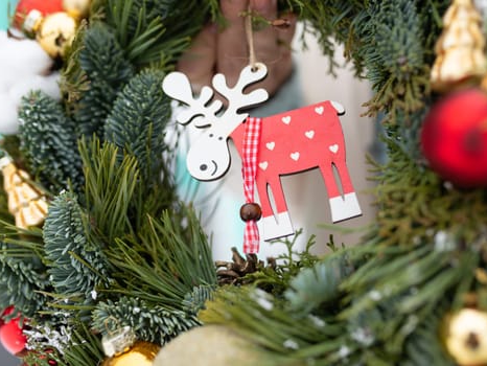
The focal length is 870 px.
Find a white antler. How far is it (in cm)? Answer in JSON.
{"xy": [239, 94], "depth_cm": 43.6}
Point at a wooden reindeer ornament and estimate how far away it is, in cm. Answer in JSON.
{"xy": [264, 144], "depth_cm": 42.6}
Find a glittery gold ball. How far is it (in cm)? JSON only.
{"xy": [56, 33], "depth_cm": 45.6}
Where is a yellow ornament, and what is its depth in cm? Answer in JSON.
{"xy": [22, 195], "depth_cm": 44.6}
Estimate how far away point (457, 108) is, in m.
0.311
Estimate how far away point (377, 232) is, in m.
0.351
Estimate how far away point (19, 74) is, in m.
0.454
